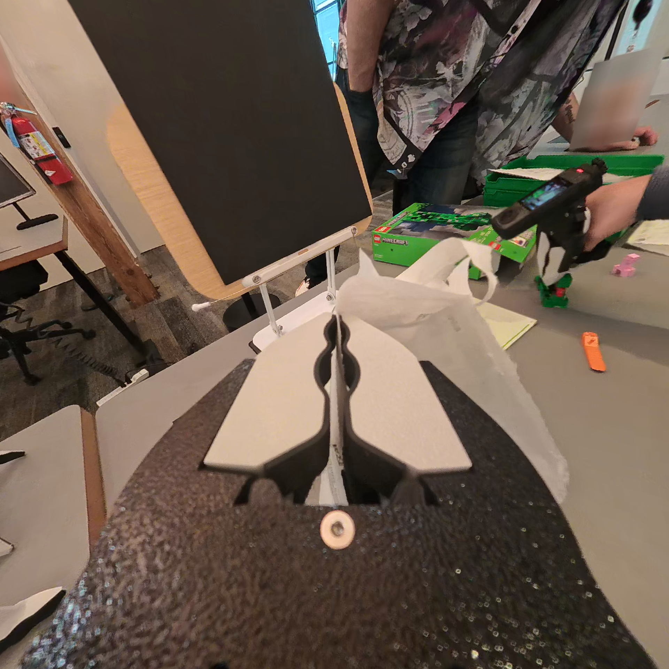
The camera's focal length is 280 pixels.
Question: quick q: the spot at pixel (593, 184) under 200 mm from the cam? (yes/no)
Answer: no

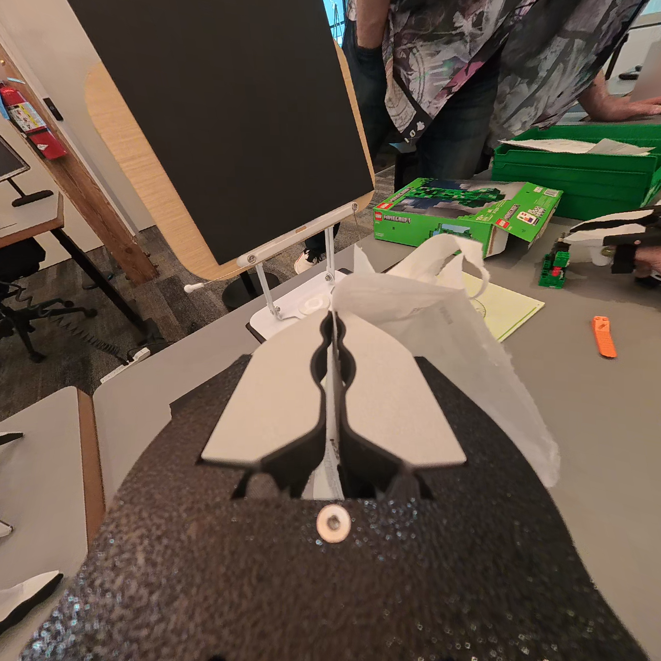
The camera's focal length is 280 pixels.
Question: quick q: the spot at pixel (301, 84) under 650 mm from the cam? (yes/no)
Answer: yes

